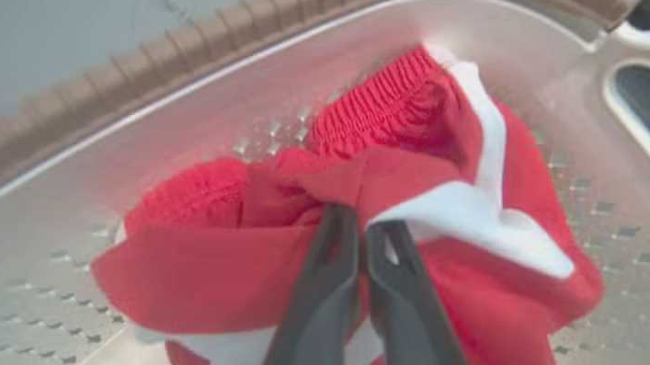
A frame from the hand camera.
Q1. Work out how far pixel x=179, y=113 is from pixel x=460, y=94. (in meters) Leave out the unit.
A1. 0.087

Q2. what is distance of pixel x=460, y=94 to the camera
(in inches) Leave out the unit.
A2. 5.4

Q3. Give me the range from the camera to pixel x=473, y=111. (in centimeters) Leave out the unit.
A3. 13.5

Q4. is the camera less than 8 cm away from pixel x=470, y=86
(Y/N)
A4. N

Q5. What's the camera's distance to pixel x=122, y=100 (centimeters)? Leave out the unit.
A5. 13.5

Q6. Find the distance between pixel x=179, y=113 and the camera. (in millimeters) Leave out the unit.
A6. 141

